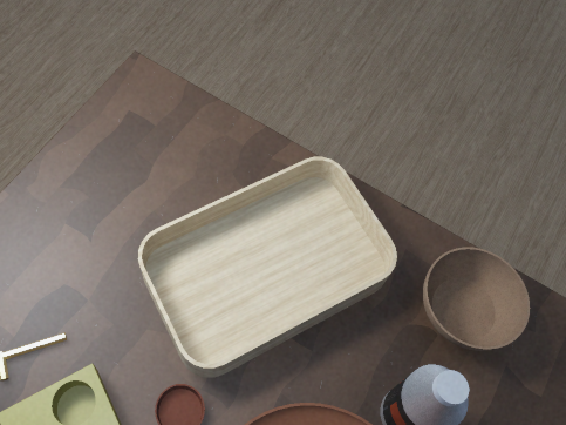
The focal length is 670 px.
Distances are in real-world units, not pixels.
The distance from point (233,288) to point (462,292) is 28.3 centimetres.
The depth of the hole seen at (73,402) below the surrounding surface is 2.8 centimetres.
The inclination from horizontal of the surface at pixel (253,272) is 0°.
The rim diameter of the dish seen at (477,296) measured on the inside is 11.6 centimetres.
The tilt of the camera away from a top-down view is 25°.
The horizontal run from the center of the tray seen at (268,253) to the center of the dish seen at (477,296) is 24.7 centimetres.
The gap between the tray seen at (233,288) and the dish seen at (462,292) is 3.8 centimetres.
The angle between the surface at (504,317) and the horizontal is 57°.
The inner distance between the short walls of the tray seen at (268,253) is 27.5 centimetres.
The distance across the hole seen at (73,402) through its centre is 4.7 centimetres.
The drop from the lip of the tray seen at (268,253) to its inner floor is 4.7 centimetres.
